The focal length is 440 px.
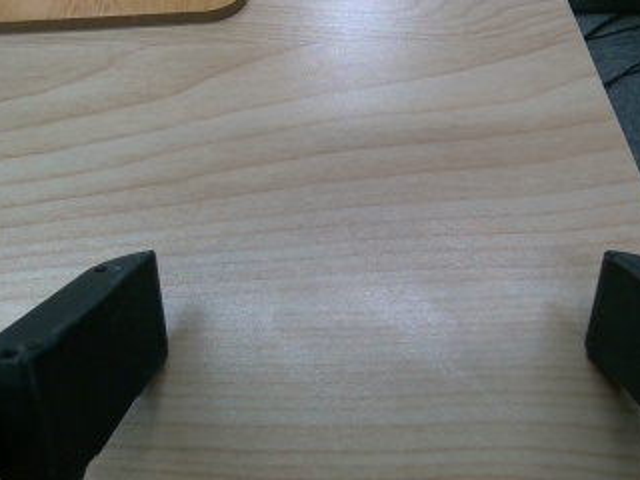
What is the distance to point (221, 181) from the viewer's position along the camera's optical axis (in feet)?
0.38

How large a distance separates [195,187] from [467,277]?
0.240 ft

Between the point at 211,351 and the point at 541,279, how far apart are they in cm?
7.8

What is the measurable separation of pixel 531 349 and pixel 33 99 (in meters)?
0.15

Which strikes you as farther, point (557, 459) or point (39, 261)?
point (39, 261)

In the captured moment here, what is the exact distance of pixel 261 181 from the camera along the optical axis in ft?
0.38

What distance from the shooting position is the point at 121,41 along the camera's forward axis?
0.14 meters

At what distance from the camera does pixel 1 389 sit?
0.175 feet

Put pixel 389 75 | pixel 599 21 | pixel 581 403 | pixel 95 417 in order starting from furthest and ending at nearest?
pixel 599 21
pixel 389 75
pixel 581 403
pixel 95 417

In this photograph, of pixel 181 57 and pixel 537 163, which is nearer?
pixel 537 163

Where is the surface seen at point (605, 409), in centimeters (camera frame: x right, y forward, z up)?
(6.0, 8.8, -3.5)

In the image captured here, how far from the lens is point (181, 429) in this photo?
0.295 ft

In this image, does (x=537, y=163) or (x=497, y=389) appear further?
(x=537, y=163)

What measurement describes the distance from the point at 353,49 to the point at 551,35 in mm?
65

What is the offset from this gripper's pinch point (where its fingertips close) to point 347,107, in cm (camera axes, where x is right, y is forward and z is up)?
(-0.6, 1.5, 4.5)

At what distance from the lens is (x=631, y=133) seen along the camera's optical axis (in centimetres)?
93.8

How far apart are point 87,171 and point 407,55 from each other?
100 mm

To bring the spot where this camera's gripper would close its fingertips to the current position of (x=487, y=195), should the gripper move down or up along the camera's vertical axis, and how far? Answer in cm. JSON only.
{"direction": "up", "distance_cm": 1.8}

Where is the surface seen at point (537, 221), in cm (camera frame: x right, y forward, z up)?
(5.5, 10.8, 0.5)

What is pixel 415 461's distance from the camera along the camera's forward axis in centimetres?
8.5

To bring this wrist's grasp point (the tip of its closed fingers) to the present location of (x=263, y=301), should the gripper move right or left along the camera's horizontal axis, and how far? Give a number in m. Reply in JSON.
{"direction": "left", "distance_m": 0.027}

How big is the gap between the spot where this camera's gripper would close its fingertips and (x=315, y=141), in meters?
0.04

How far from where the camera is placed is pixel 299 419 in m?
0.09

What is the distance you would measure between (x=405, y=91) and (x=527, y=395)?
89 millimetres

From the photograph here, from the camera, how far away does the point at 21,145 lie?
12.5cm

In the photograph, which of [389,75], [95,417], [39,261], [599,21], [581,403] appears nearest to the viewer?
[95,417]

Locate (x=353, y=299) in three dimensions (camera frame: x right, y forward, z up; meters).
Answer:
(0.008, 0.101, -0.014)
